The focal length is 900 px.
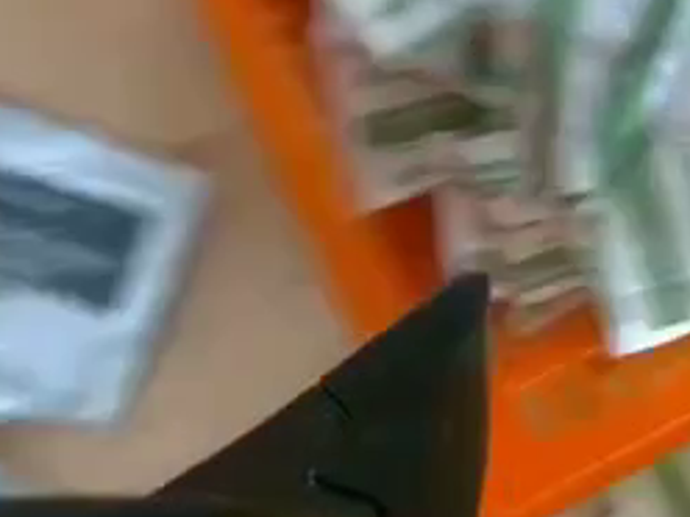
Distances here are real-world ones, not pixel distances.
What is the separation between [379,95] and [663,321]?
0.063m

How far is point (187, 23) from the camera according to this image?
169 mm

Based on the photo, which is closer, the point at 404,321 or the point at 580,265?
the point at 404,321

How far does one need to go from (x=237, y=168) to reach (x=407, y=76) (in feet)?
0.135

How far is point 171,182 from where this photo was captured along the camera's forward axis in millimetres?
172

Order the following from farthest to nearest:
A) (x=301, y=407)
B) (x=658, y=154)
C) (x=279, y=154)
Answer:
1. (x=658, y=154)
2. (x=279, y=154)
3. (x=301, y=407)

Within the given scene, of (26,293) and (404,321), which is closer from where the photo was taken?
(404,321)

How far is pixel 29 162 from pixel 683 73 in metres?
0.115

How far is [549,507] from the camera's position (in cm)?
13.8

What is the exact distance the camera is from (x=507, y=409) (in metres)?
0.152

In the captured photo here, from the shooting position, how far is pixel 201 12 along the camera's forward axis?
168mm

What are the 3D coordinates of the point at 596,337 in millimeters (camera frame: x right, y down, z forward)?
(45, 14, 158)

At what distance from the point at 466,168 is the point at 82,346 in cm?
7.7

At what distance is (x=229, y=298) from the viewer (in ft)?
0.600

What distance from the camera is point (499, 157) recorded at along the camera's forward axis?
0.153 meters

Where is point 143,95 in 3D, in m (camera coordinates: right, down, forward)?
(-0.036, -0.030, 0.172)

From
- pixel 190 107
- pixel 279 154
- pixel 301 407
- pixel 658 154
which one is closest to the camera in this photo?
pixel 301 407

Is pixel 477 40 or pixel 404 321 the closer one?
pixel 404 321

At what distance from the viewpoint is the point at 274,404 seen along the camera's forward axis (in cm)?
18.9

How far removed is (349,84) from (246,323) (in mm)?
55

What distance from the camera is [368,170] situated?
0.523ft

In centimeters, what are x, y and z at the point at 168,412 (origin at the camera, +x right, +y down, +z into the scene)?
(-3.3, 2.9, 18.7)

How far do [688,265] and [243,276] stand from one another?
0.084 meters
